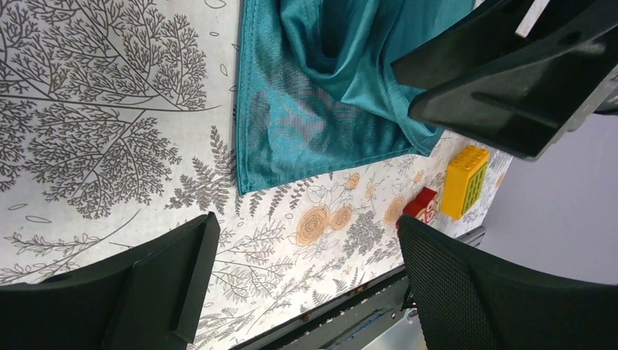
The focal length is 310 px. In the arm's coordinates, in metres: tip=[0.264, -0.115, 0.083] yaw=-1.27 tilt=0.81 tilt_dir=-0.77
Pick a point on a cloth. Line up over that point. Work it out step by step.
Cloth: at (325, 122)
Going straight down, the gripper lands at: (227, 165)
Error right in the picture ≈ 0.082 m
Error up in the picture ≈ 0.010 m
Picture right, in the arm's axes = (cos(yaw), sin(yaw)) = (cos(-1.27), sin(-1.27)) = (0.296, -0.955)
Picture up, in the arm's axes = (-sin(yaw), cos(yaw)) = (0.955, 0.296)
Move = error right × picture right + error up × picture up = 0.082 × (0.296, -0.955) + 0.010 × (0.955, 0.296) = (0.034, -0.075) m
Target = tip + move = (0.264, -0.115) + (0.034, -0.075) = (0.298, -0.190) m
Length of the move = √(0.034² + (-0.075)²) = 0.082 m
Lined up before the move (within 0.02 m)? 0.082 ≥ 0.02, so no
